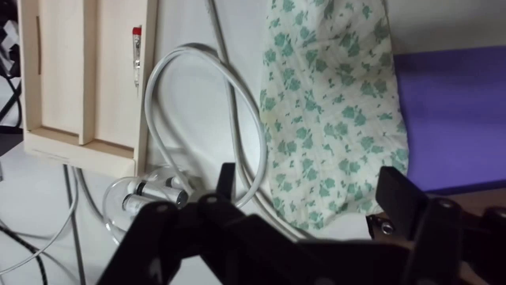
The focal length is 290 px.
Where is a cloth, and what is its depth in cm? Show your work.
Location: (332, 106)
Edge pixels: (261, 119), (399, 103)
Span in pixels = sqrt((399 - 261)^2 + (119 - 103)^2) = 139 px
Actual span ≈ 15.3 cm
Depth = focal length * actual span / span in pixels = 290 * 15.3 / 139 = 31.9 cm
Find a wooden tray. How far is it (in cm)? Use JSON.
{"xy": [89, 71], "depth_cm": 40.1}
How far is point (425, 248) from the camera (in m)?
0.084
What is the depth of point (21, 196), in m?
0.528
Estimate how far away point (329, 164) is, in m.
0.345
